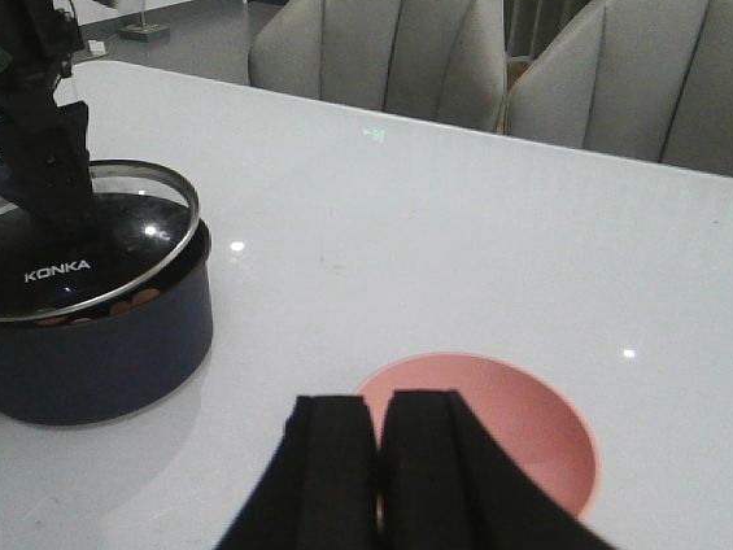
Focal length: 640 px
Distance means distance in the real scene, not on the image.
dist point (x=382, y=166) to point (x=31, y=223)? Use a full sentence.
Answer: The vector from point (x=382, y=166) to point (x=31, y=223) has a length of 43.6cm.
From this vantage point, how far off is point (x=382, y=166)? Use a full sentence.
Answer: From the viewpoint of this photo, point (x=382, y=166) is 76.9cm away.
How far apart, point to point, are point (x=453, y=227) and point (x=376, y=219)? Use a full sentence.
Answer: Point (x=376, y=219) lies at a distance from point (x=453, y=227) of about 7.9cm.
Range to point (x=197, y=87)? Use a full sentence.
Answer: Measured from the camera, point (x=197, y=87) is 99.8cm away.
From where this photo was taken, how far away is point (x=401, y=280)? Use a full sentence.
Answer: Point (x=401, y=280) lies at roughly 56.4cm from the camera.
